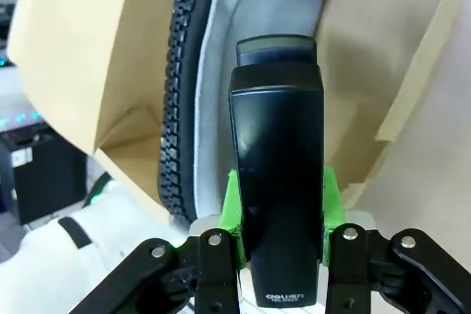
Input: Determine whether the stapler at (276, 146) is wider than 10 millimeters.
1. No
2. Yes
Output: 2
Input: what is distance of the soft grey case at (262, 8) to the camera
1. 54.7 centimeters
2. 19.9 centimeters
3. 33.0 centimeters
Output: 2
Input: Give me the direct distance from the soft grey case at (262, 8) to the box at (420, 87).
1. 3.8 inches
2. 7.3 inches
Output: 1
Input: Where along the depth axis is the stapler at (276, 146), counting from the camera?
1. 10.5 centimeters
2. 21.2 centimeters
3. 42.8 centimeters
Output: 1
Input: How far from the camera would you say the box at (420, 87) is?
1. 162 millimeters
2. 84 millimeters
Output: 1
